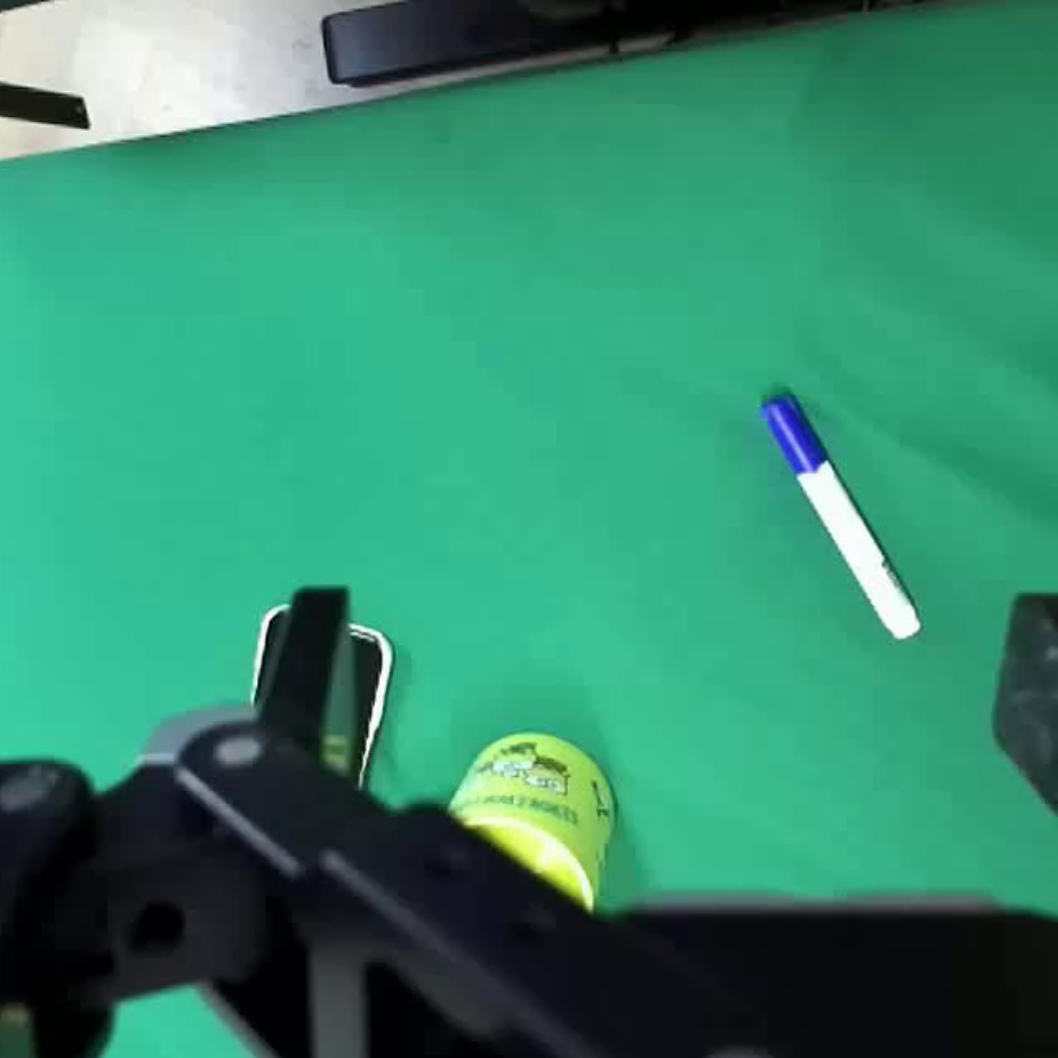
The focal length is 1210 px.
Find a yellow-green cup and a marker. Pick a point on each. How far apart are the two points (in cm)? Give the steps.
Yellow-green cup: pixel (535, 794), depth ~ 59.2 cm
Marker: pixel (842, 522), depth ~ 57.5 cm
Offset in the image plane ~ 19.7 cm
Depth offset = 59.2 - 57.5 = 1.7 cm
Distance = sqrt(offset in the image plane**2 + depth offset**2) = sqrt(19.7**2 + 1.7**2) = 19.8 cm
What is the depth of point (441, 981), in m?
0.083
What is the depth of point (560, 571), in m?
0.627
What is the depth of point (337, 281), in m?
0.615
